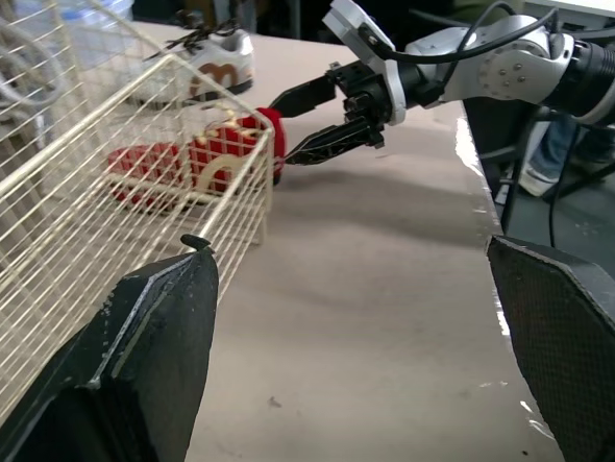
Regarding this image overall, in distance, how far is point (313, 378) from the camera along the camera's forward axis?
0.850ft

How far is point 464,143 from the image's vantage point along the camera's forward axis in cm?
47.5

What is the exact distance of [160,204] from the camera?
36.0cm

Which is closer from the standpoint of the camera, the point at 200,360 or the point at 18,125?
the point at 200,360

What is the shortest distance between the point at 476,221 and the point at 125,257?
0.306 metres

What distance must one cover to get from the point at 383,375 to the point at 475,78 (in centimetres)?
25.0

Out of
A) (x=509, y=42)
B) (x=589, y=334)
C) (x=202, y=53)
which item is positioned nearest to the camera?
(x=589, y=334)

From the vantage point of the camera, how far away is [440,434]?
23.9 cm

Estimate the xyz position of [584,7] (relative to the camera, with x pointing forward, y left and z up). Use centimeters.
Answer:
(112.0, -76.2, 61.4)

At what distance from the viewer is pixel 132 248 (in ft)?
1.089

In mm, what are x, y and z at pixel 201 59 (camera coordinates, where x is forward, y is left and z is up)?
(475, 122, 198)

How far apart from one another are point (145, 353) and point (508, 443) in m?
0.249

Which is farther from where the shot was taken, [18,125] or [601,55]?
[601,55]

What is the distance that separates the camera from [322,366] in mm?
266

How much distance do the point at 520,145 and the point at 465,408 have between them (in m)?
0.967

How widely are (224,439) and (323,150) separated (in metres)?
0.234

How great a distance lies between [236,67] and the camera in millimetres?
495

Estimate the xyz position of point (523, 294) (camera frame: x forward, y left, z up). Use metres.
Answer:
(0.084, -0.045, -0.013)

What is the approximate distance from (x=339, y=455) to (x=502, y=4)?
35.5 centimetres

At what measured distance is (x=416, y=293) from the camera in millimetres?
314

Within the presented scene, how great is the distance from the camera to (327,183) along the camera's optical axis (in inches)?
15.92

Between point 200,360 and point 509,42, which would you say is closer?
point 200,360

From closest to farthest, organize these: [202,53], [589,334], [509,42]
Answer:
[589,334] → [509,42] → [202,53]
